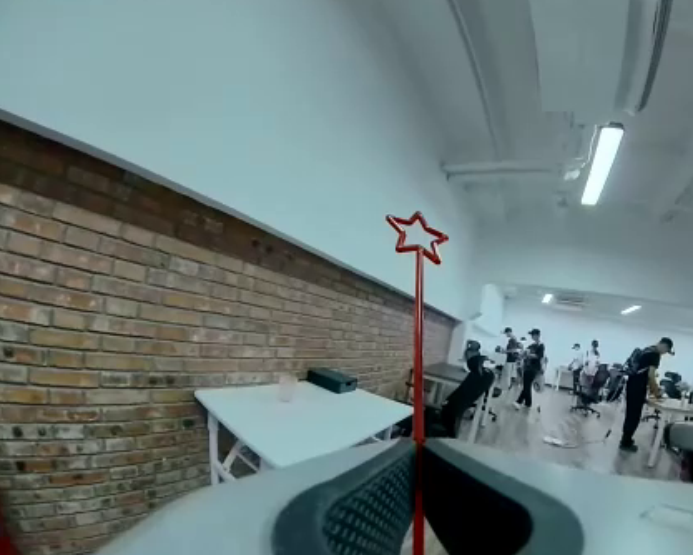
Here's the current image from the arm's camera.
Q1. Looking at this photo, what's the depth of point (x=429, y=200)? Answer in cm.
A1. about 209.4cm

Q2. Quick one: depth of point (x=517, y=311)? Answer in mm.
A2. about 4358mm

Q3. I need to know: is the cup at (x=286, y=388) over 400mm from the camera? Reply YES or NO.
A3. YES

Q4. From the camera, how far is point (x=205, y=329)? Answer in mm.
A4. about 950mm

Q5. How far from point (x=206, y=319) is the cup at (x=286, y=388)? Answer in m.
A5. about 0.411m

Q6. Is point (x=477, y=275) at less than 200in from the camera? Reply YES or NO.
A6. YES

